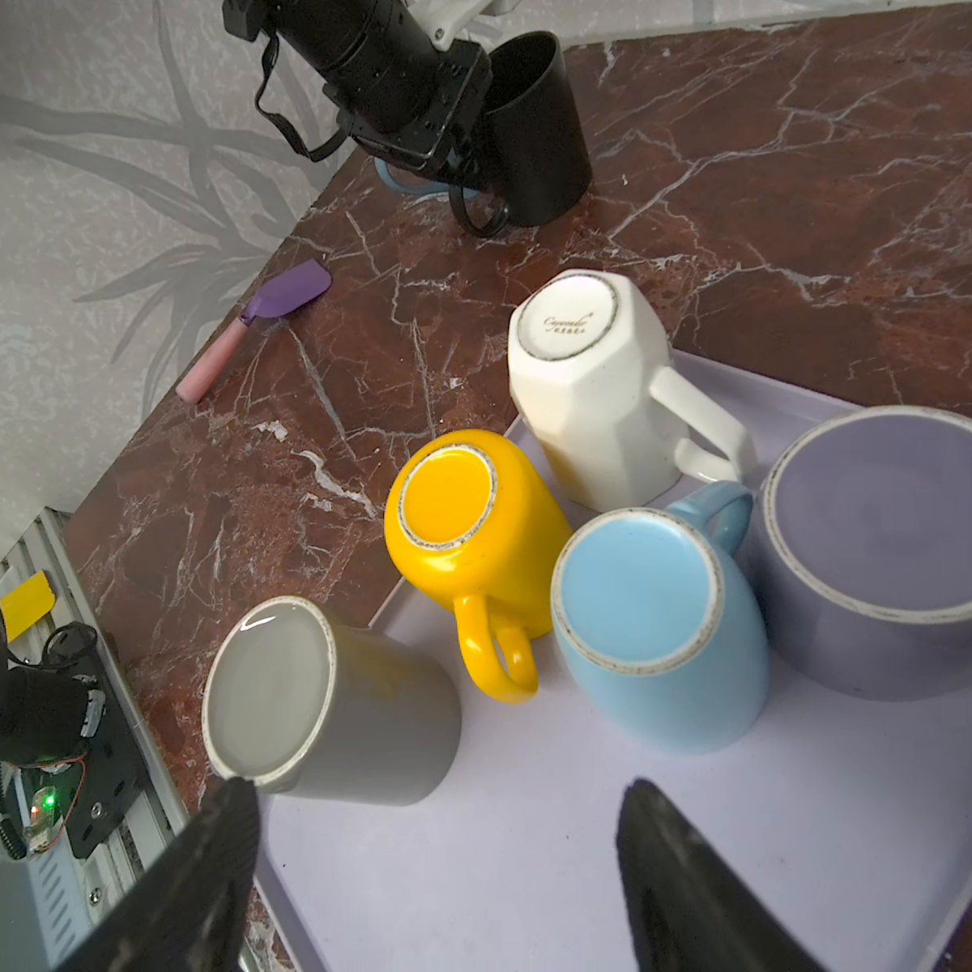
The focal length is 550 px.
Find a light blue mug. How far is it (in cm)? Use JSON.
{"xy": [657, 622], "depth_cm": 18.3}
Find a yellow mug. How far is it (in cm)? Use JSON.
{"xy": [479, 531], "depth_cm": 23.8}
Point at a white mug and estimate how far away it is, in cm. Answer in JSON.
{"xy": [608, 407], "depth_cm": 24.6}
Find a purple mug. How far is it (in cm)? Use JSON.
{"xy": [905, 552], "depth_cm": 17.4}
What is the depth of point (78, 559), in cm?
58.7
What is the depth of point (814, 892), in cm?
21.1
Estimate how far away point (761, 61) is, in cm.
41.6
